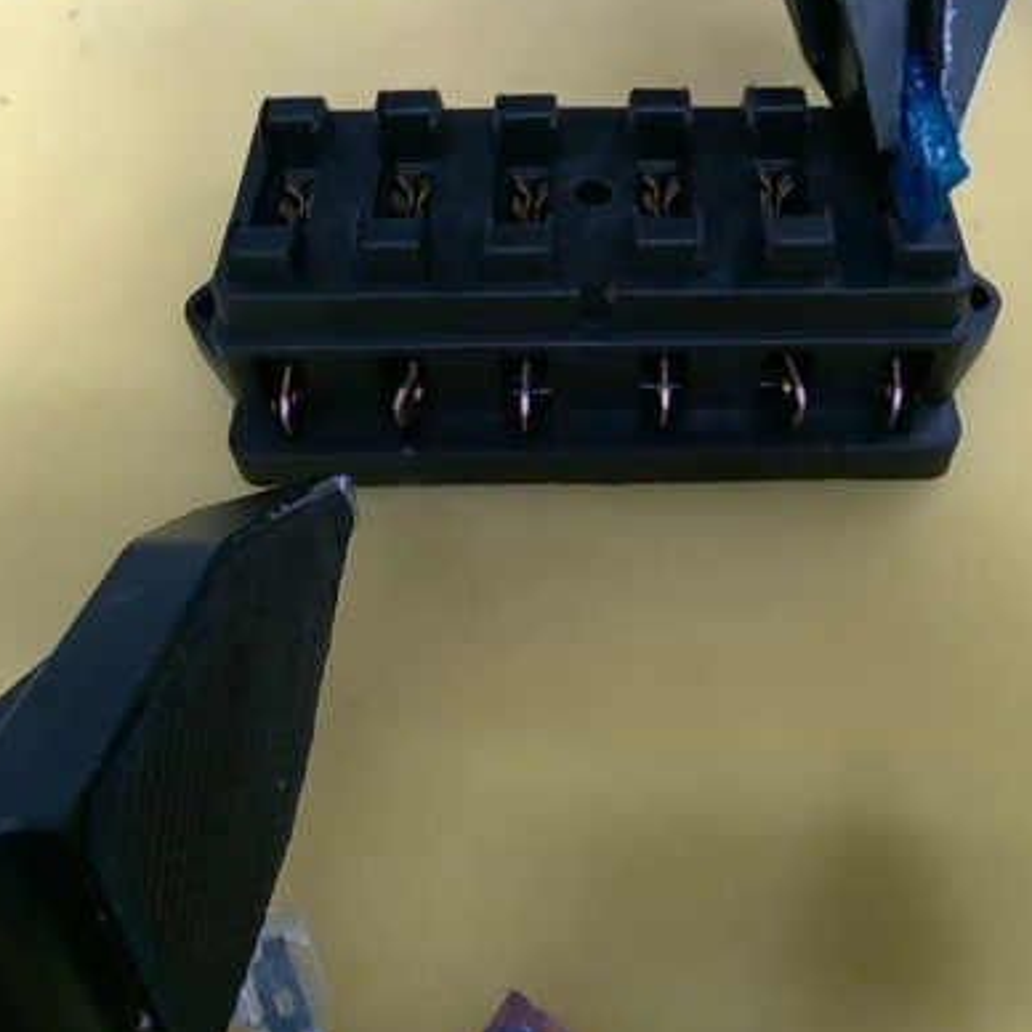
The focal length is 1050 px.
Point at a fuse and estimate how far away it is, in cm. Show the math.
Location: (926, 136)
Opposite edges: (924, 228), (941, 83)
Span in the image = √((941 − 924)² + (228 − 83)²) = 146 px
Real span ≈ 1.8 cm
Distance = focal length × real span / span in the image = 1050 × 1.8 / 146 = 12.9 cm
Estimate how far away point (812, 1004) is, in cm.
10.2
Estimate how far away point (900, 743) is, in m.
0.12
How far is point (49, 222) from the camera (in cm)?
16.9
